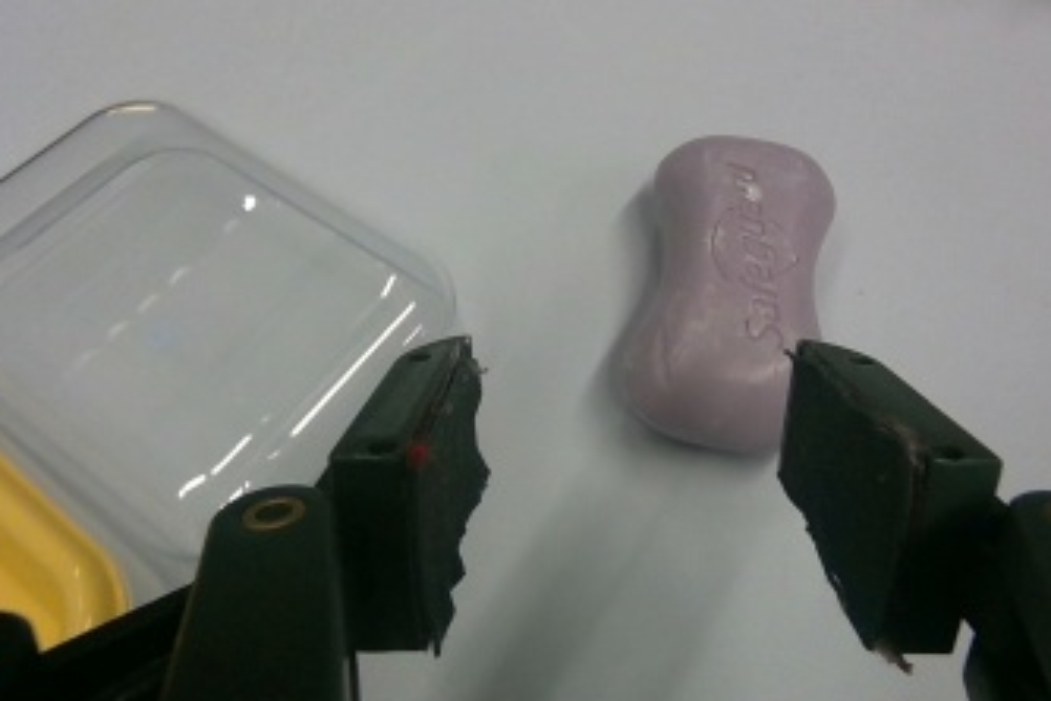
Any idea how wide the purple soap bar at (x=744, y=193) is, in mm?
37 mm.

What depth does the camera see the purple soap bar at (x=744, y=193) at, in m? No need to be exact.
0.18 m.

